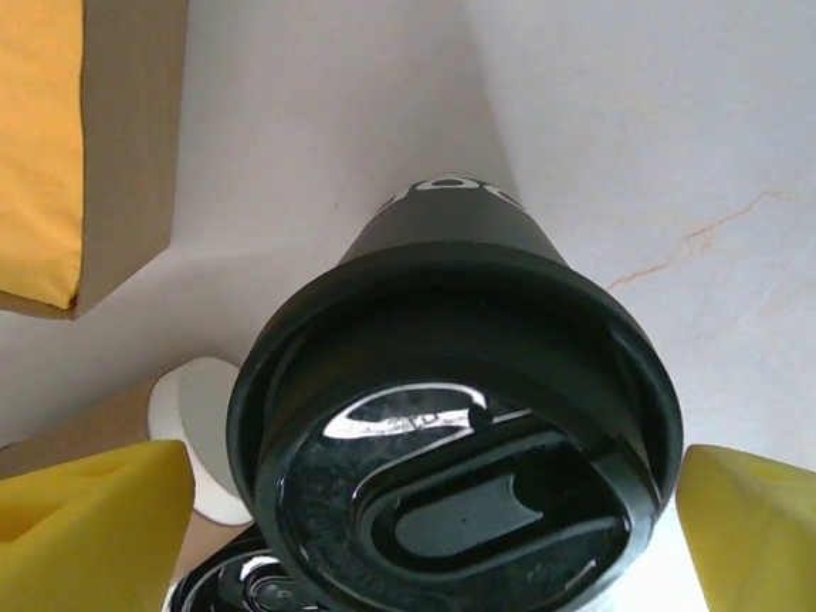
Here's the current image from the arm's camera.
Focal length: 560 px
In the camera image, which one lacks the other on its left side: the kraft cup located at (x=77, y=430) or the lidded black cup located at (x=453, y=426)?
the kraft cup

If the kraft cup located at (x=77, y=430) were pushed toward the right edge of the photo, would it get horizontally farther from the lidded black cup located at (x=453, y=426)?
no

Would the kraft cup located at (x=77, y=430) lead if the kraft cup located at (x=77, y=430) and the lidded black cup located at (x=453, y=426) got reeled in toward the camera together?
no

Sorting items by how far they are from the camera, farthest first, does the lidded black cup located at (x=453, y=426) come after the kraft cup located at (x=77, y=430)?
yes

